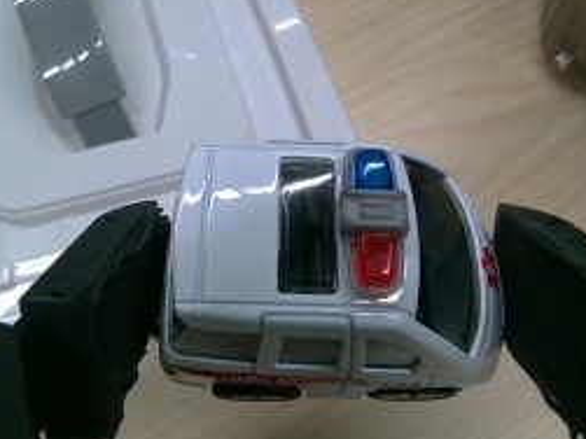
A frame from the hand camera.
Input: 5.1 cm — is the toy ambulance at pixel (x=332, y=272) closer than that to the camera? Return a boolean.
Output: False
Input: Distance from camera to the table at pixel (x=493, y=85): does it exceed 10 cm? Return a boolean.
Output: True
Input: Which is the closer of the two, the spot at (x=346, y=106) or the spot at (x=243, y=241)?
Output: The spot at (x=243, y=241).
Input: How far is the spot at (x=26, y=215) from where the picture was taken (centimetres)? Roughly is fine.
Output: About 17 cm.
Input: For this image, determine the depth of the spot at (x=24, y=335). Use centimetres. Roughly is fine.
Output: About 7 cm.
